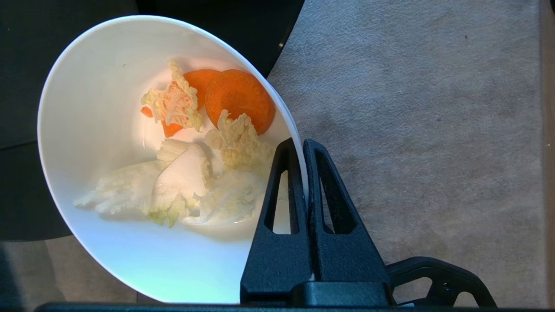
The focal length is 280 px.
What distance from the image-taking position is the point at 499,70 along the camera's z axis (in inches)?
25.26

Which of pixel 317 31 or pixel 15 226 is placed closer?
pixel 15 226

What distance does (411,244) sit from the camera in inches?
29.66

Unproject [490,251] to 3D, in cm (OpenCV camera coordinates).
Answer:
(55.6, 24.8, 72.7)

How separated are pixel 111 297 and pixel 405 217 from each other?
98.1 cm

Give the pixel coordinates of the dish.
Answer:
(99, 130)

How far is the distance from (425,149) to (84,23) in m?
0.714

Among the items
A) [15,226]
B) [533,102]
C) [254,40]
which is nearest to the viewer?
[254,40]

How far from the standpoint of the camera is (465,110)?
66.7cm

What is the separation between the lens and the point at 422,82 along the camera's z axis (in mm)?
668

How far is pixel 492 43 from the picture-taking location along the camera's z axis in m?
0.633

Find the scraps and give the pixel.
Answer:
[203, 147]

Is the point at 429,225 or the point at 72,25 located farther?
the point at 429,225

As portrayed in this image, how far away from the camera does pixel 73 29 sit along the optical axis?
309mm

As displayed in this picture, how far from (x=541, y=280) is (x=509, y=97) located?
1.612ft

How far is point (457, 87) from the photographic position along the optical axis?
660mm

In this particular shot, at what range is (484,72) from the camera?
0.646 meters

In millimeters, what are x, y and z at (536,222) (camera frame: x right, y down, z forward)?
(649, 165, 697)

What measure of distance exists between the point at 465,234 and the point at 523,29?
19.93 inches
